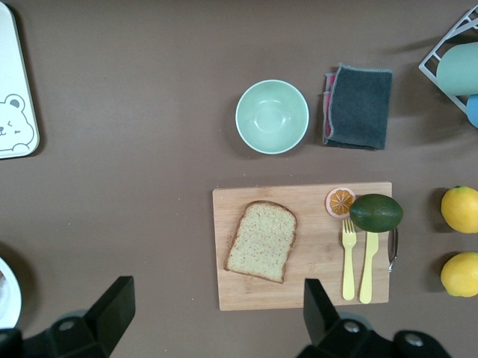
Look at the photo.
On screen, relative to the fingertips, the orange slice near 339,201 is higher.
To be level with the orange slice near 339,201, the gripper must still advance 14.2 in.
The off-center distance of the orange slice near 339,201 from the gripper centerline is 7.6 in right.
